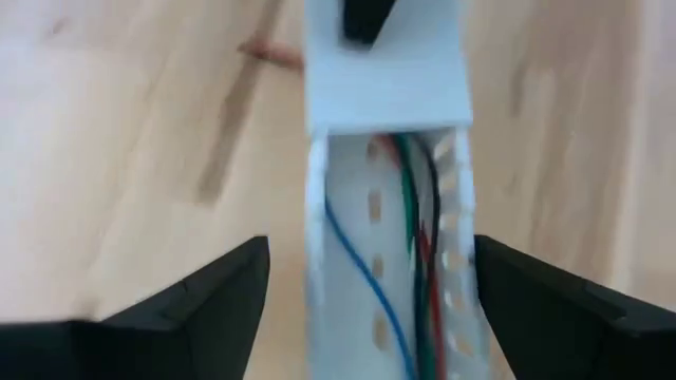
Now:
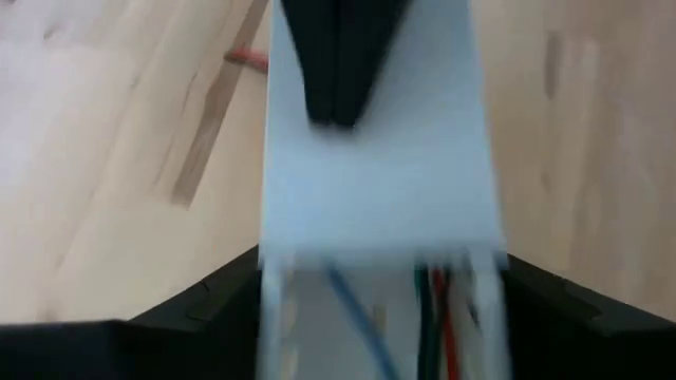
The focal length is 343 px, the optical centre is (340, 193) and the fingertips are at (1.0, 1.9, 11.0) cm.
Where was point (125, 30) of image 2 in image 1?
[137, 31]
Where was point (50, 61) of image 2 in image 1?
[55, 60]
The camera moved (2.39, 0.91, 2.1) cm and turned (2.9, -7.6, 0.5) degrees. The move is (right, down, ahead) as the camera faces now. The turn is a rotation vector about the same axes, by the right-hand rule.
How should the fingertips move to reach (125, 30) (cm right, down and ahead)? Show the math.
Match in image 1: (137, 31)
Lens distortion: small
Corrected for the turn = (137, 31) rotated by (-2.9, 7.6, -0.5) degrees = (197, 63)
Parallax in x = 197 − 125 = 72 px
Pixels from centre = 197 − 340 = -143 px
Depth = (focal length × move right − pixels from centre × move ahead) / parallax = (343 × 2.39 − (-143) × 2.1) / 72 = (819.77 − (-300.3)) / 72 = 1120.07 / 72 = 15.6 cm
Right of the camera = (x − centre x) × depth / focal length = (125 − 340) × 15.6 / 343 = -9.8 cm
Down from the camera = (y − centre y) × depth / focal length = (30 − 193) × 15.6 / 343 = -7.4 cm
From the fingertips = (right, down, depth) − fingertips = (-9.8, -7.4, 15.6) − (1.0, 1.9, 11.0) = (-10.8, -9.3, 4.6) cm
Between the fingers? no
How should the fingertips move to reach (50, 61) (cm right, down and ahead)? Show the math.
Match in image 1: (55, 60)
Lens distortion: small
Corrected for the turn = (55, 60) rotated by (-2.9, 7.6, -0.5) degrees = (128, 93)
Parallax in x = 128 − 50 = 78 px
Pixels from centre = 128 − 340 = -212 px
Depth = (focal length × move right − pixels from centre × move ahead) / parallax = (343 × 2.39 − (-212) × 2.1) / 78 = (819.77 − (-445.2)) / 78 = 1264.97 / 78 = 16.2 cm
Right of the camera ≈ -13.9 cm
Down from the camera ≈ -6.3 cm
From the fingertips = (right, down, depth) − fingertips = (-13.9, -6.3, 16.2) − (1.0, 1.9, 11.0) = (-14.9, -8.2, 5.2) cm
Between the fingers? no
